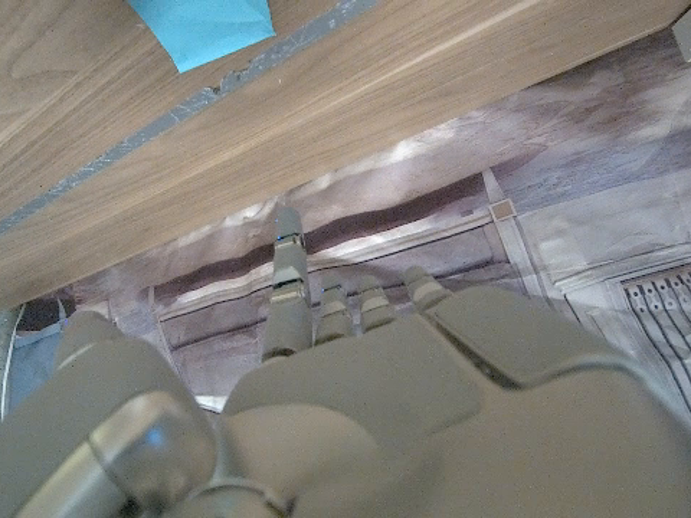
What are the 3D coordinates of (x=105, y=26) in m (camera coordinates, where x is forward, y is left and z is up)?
(0.180, 0.146, 0.130)

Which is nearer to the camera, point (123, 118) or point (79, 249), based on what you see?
point (123, 118)

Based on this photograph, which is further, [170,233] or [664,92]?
[170,233]

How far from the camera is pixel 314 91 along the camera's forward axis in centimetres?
31.1

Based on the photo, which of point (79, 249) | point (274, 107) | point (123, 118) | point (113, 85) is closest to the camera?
point (113, 85)

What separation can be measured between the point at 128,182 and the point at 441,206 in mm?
416

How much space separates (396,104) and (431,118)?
0.292 ft

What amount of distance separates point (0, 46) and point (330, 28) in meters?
0.21

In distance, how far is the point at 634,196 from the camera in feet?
1.44

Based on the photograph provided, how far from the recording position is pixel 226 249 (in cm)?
54.5

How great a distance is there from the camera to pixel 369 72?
12.38 inches

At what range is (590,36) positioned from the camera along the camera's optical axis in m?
0.39

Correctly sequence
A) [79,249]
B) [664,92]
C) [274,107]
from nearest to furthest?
[274,107]
[664,92]
[79,249]

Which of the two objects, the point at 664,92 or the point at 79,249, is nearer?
the point at 664,92

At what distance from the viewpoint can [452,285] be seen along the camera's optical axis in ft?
1.56

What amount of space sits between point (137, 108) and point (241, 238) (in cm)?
30.6

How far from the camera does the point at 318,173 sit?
50.5 cm

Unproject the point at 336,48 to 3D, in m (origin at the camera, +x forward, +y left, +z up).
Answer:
(0.267, 0.009, 0.158)

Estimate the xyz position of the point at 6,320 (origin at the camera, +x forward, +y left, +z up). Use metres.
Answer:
(0.691, 0.849, -0.141)

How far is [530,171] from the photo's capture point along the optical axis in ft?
1.58

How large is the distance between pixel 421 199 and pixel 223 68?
330 mm

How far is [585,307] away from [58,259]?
797mm

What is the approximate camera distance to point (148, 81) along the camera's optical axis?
0.23 metres
